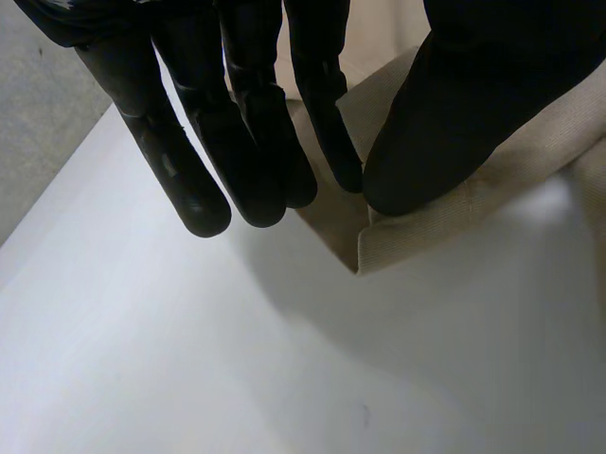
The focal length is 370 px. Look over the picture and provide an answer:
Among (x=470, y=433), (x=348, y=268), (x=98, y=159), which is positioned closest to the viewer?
(x=470, y=433)

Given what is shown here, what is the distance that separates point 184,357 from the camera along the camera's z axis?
0.582 feet

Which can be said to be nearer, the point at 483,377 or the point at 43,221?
the point at 483,377

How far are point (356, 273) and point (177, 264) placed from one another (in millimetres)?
124

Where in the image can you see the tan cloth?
(529, 161)

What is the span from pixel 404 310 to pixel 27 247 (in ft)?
1.56

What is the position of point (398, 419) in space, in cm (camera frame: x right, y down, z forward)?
(2.8, 5.6, 11.0)

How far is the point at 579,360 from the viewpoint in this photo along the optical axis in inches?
3.69

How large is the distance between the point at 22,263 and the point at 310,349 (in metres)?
0.43

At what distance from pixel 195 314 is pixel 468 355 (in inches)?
5.15

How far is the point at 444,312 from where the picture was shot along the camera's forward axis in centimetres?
11.8

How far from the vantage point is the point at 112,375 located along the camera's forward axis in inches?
8.08

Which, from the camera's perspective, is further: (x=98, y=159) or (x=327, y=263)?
(x=98, y=159)

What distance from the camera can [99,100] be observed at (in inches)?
20.95

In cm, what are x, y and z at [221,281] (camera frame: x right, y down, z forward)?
(-4.2, 2.6, 19.0)

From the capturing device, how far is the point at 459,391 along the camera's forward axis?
0.343 feet

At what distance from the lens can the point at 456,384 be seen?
106 mm

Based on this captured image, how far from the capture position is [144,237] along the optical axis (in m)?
0.27
